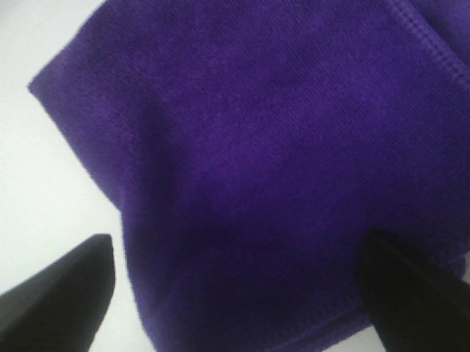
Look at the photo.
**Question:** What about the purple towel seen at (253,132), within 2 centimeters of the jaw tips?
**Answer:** No.

